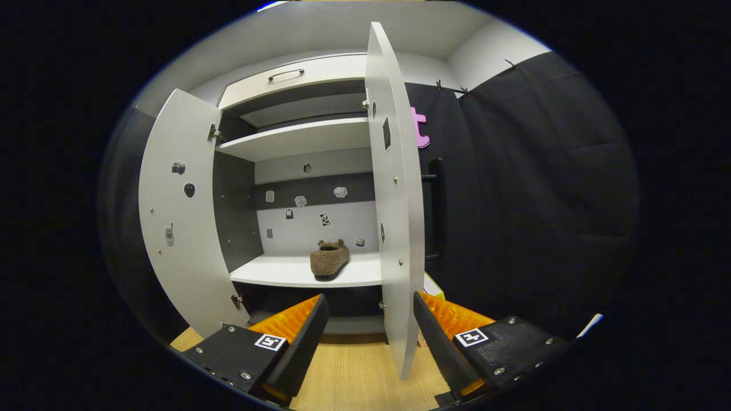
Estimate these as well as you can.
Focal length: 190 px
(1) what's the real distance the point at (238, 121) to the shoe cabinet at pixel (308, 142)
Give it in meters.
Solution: ~0.319 m.
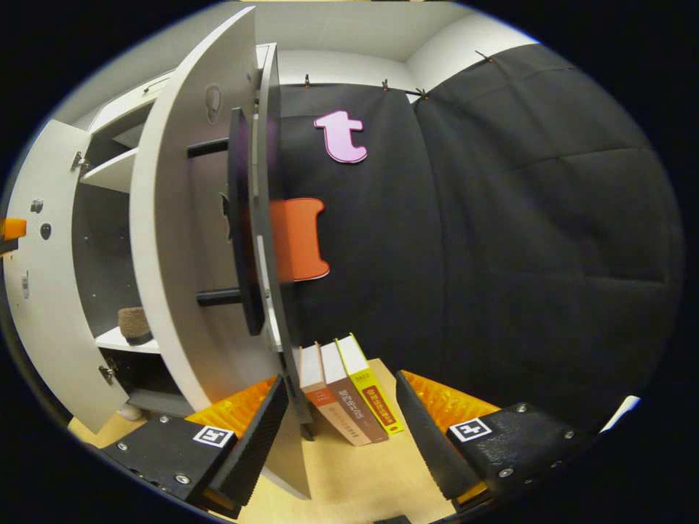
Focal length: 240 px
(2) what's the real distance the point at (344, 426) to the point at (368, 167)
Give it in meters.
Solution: ~0.955 m.
